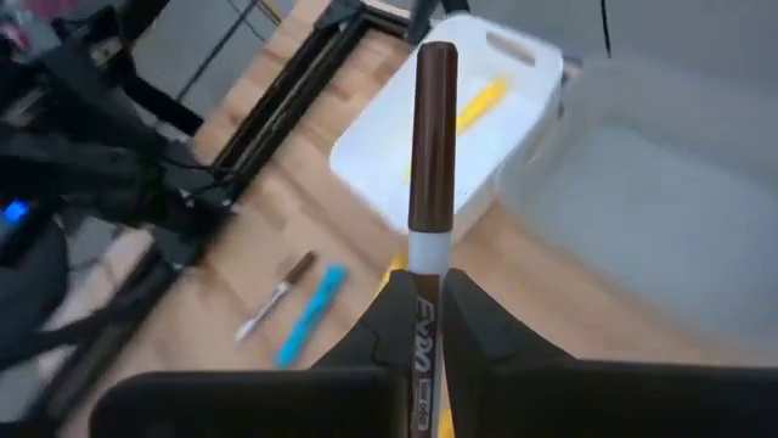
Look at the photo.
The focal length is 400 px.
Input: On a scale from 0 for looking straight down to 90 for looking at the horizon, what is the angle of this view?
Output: ~33 degrees
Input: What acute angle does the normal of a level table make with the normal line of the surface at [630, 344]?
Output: ~0 degrees
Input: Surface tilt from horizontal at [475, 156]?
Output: ~2 degrees
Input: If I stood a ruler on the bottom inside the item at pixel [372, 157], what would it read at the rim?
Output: ~7.4 centimetres
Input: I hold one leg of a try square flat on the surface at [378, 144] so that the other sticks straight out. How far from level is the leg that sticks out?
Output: ~3 degrees
